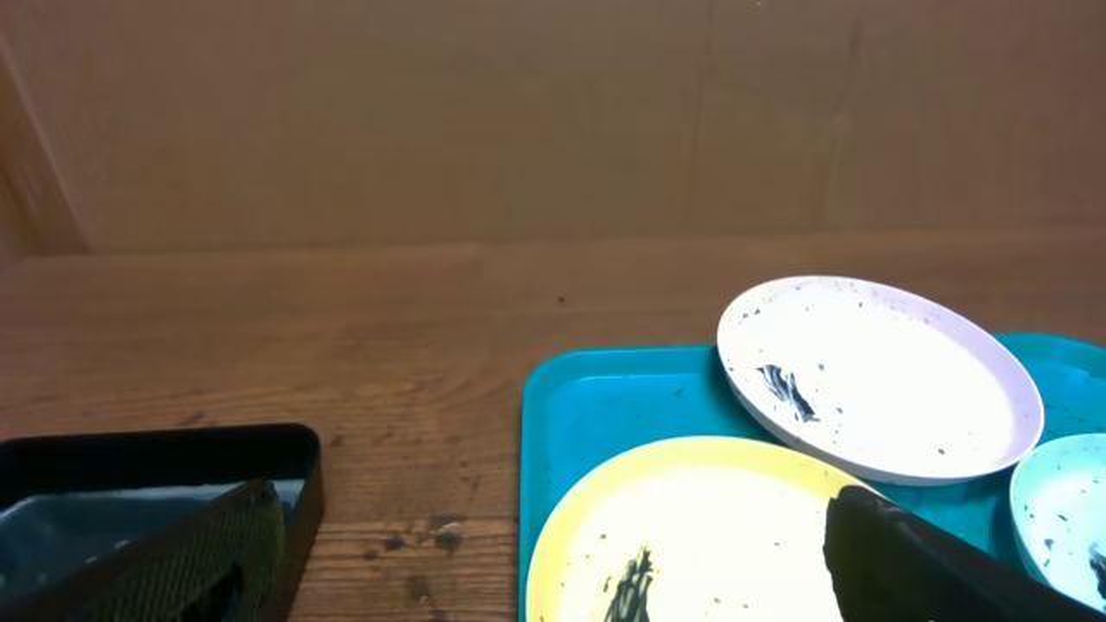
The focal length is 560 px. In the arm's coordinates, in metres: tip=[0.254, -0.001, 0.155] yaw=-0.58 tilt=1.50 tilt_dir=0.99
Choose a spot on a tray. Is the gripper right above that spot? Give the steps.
Tray: pixel (612, 399)
Going straight down, the gripper lands: below the picture
Error right in the picture ≈ 0.038 m
Error up in the picture ≈ 0.229 m
Picture right, in the arm's axes = (cos(yaw), sin(yaw)) = (cos(-0.58), sin(-0.58)) = (0.836, -0.548)
Picture up, in the arm's axes = (-sin(yaw), cos(yaw)) = (0.548, 0.836)
Move = error right * picture right + error up * picture up = 0.038 * (0.836, -0.548) + 0.229 * (0.548, 0.836) = (0.157, 0.171) m
Goal = tip + move = (0.254, -0.001) + (0.157, 0.171) = (0.411, 0.170) m
Length of the move = sqrt(0.157^2 + 0.171^2) = 0.232 m
Lined up (within 0.02 m)? 0.232 >= 0.02, so no
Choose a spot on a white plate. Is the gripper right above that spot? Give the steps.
White plate: pixel (873, 379)
Going straight down, the gripper lands: below the picture
Error right in the picture ≈ 0.211 m
Error up in the picture ≈ 0.234 m
Picture right, in the arm's axes = (cos(yaw), sin(yaw)) = (cos(-0.58), sin(-0.58)) = (0.836, -0.548)
Picture up, in the arm's axes = (-sin(yaw), cos(yaw)) = (0.548, 0.836)
Move = error right * picture right + error up * picture up = 0.211 * (0.836, -0.548) + 0.234 * (0.548, 0.836) = (0.305, 0.080) m
Goal = tip + move = (0.254, -0.001) + (0.305, 0.080) = (0.559, 0.079) m
Length of the move = sqrt(0.305^2 + 0.080^2) = 0.315 m
Lined up (within 0.02 m)? 0.315 >= 0.02, so no
